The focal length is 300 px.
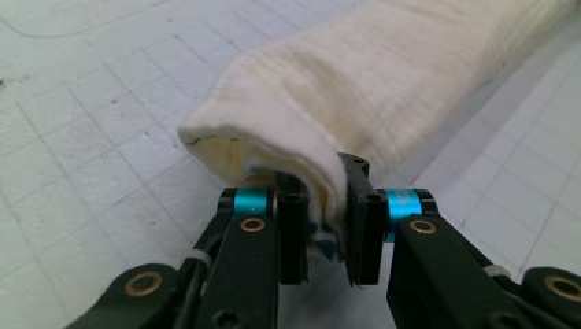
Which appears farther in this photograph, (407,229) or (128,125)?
(128,125)

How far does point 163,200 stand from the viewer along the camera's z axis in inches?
4.44

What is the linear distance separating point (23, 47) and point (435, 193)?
0.692 feet

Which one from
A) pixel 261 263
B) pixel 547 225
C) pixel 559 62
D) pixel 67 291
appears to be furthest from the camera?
pixel 559 62

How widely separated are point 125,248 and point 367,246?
0.268ft

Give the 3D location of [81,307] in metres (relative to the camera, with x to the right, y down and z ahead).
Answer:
(-0.065, 0.045, 0.092)

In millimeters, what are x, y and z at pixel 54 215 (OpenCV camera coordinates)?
(-85, 18, 106)

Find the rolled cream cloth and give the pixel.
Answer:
[384, 88]

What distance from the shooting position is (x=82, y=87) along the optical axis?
14.0 centimetres

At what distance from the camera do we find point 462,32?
0.138 metres

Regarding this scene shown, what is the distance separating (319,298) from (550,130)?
5.71 inches

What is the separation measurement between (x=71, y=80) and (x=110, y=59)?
0.021 meters

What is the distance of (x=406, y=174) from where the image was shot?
11.4 centimetres

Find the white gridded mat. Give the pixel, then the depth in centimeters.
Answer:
[82,137], 12.5 centimeters

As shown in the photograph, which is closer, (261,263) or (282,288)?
(261,263)

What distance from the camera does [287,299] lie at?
3.87 inches

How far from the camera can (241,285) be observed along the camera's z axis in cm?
5.2

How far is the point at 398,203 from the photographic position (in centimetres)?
7.8

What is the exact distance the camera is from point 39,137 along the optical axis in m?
0.123
